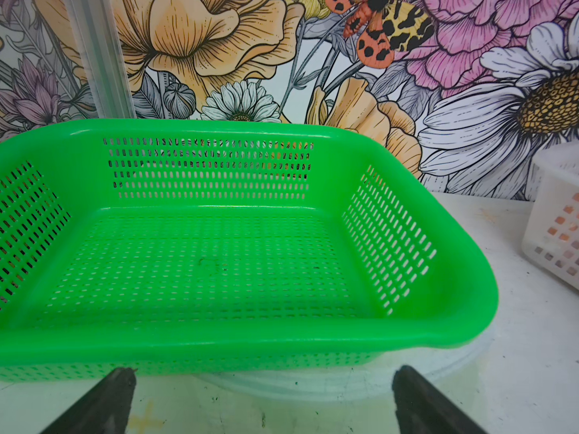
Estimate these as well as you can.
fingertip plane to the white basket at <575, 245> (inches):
6.5
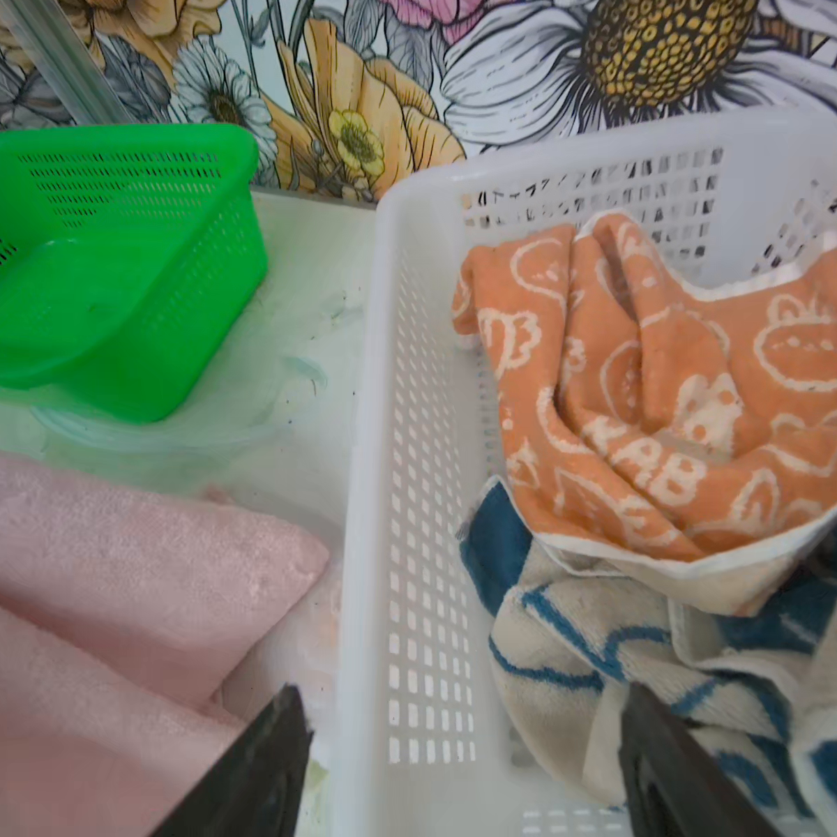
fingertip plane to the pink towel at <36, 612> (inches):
3.7
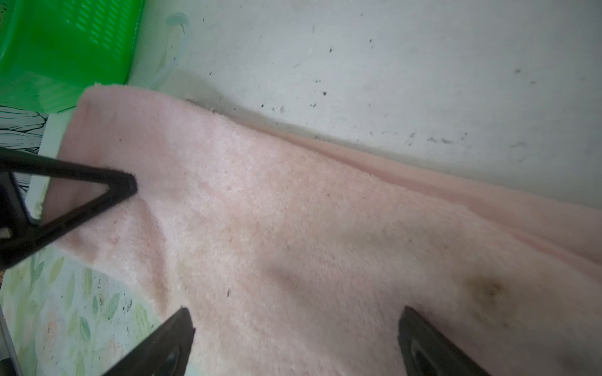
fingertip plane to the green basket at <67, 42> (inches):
8.3
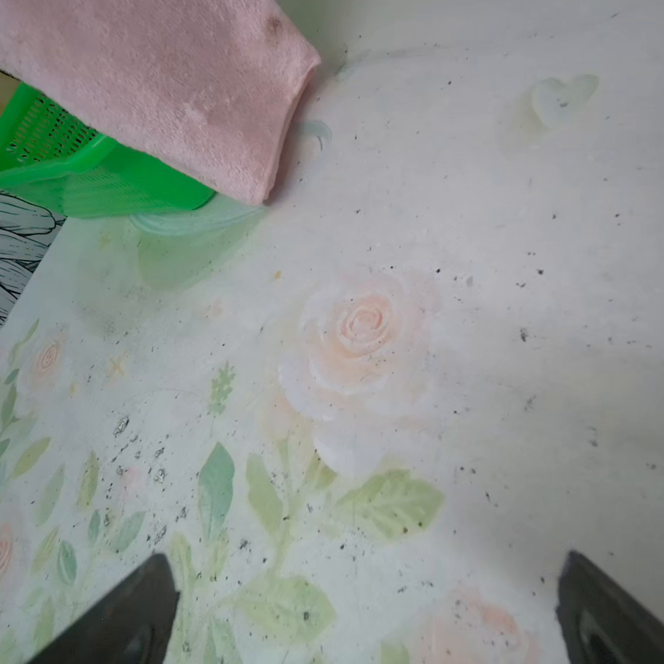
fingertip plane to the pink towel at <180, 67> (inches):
10.4
